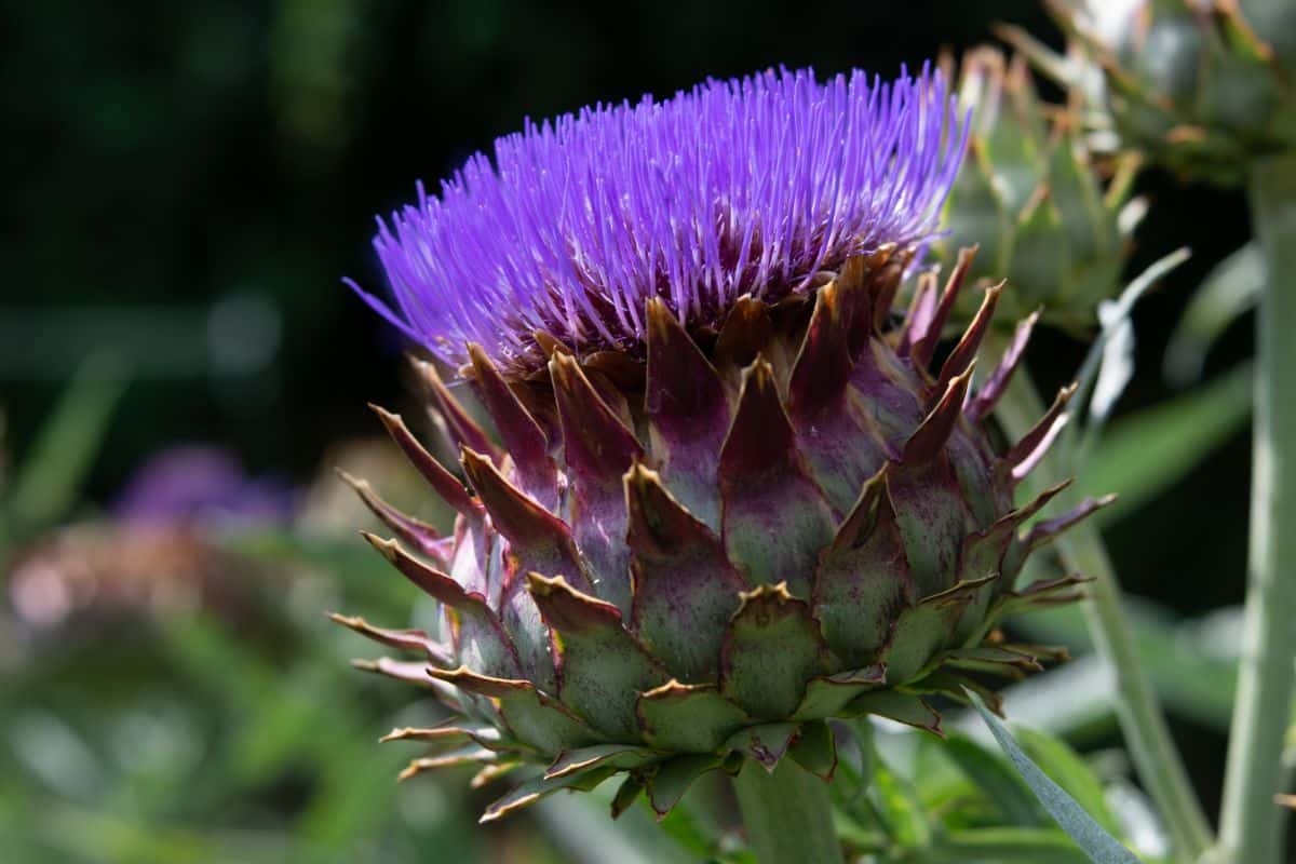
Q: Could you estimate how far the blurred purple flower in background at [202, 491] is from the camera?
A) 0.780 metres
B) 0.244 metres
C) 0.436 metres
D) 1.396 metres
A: A
